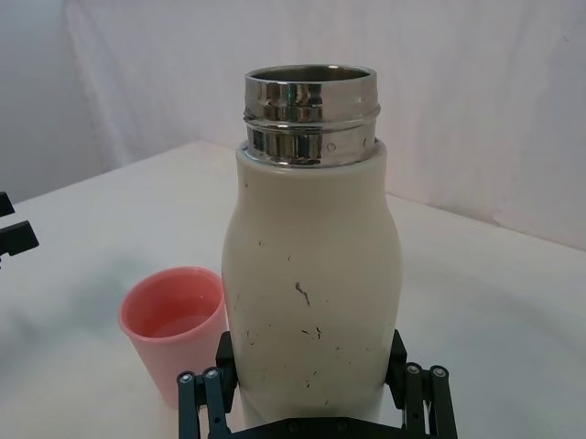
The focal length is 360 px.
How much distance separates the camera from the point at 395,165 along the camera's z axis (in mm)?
491

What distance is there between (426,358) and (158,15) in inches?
27.53

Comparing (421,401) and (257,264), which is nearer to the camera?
(257,264)

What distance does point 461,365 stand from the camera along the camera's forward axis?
0.907 ft

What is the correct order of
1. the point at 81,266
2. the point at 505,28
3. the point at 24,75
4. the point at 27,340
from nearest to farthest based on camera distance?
the point at 27,340, the point at 505,28, the point at 81,266, the point at 24,75

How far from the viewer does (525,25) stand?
1.097ft

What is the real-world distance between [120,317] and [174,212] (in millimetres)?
305

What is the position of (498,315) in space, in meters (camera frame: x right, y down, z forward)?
(0.180, 0.081, 0.319)

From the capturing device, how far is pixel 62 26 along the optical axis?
2.766 ft

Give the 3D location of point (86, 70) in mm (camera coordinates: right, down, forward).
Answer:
(-529, -391, 902)

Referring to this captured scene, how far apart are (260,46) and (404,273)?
39.4cm

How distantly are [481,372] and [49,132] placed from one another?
104.0cm

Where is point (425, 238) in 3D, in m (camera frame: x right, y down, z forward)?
(0.153, 0.015, 0.427)

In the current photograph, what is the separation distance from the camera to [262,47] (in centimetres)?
53.5

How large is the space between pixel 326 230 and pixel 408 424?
0.261 feet

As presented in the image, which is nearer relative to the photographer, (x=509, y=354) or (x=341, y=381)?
(x=341, y=381)

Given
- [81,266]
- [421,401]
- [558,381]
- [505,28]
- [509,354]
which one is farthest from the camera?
[81,266]

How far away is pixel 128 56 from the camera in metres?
0.764

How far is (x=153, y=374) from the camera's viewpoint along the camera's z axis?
0.233m

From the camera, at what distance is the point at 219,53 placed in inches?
23.49

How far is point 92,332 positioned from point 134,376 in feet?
0.237

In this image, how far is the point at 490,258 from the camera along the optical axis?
388 millimetres

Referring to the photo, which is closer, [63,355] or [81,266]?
[63,355]
